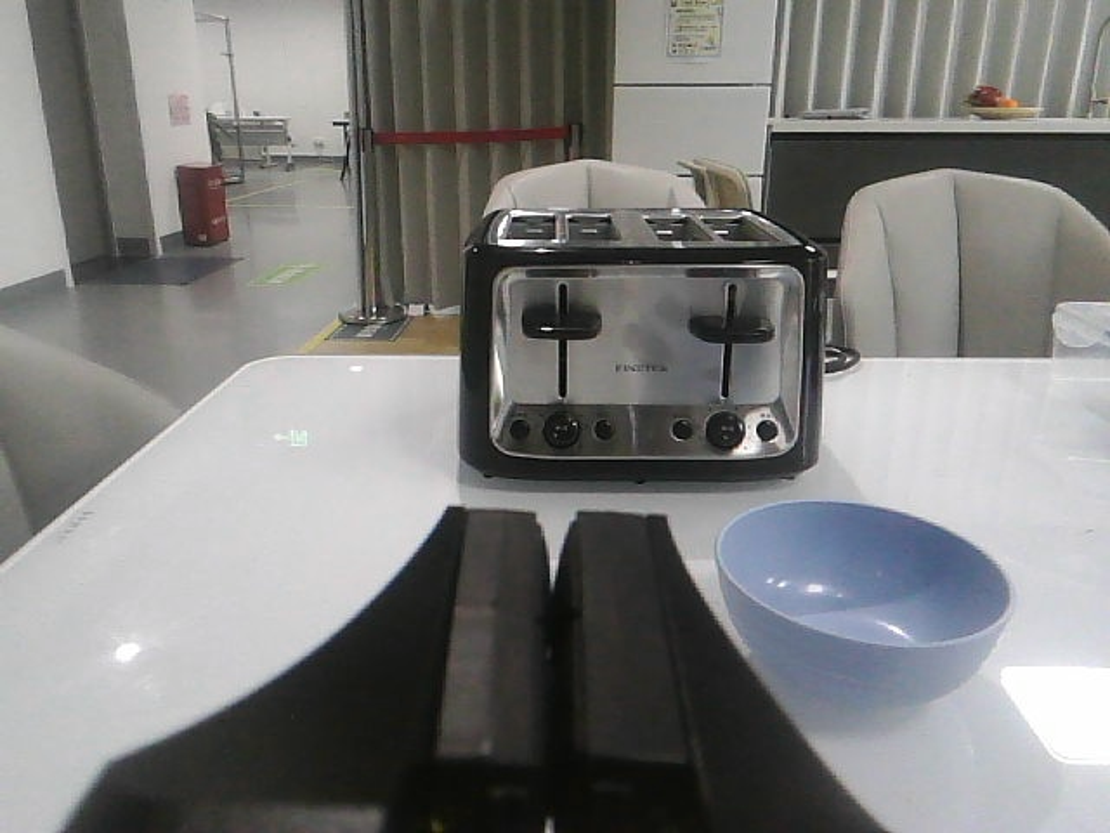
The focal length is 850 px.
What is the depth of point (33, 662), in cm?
43.6
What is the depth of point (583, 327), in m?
0.576
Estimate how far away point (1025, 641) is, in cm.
45.1
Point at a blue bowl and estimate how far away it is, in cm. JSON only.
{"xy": [862, 596], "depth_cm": 46.2}
